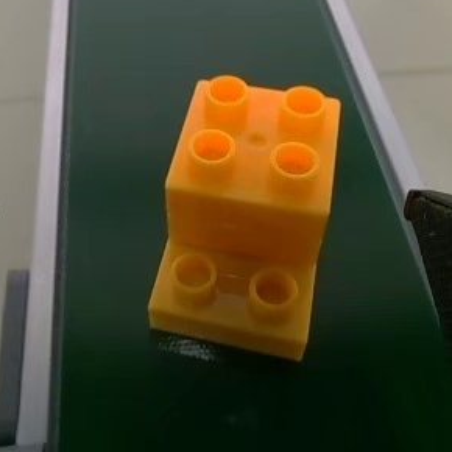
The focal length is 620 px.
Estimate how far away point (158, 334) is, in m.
0.120
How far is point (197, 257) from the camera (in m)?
0.112
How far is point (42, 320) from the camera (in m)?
0.124
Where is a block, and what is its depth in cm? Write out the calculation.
Location: (254, 159)
Edges: (222, 343), (266, 88)
Size in the image = sqrt((266 - 222)^2 + (343 - 88)^2) = 259 px
Real size: about 4.7 cm
Depth = focal length * real size / size in the image = 620 * 4.7 / 259 = 11.3 cm
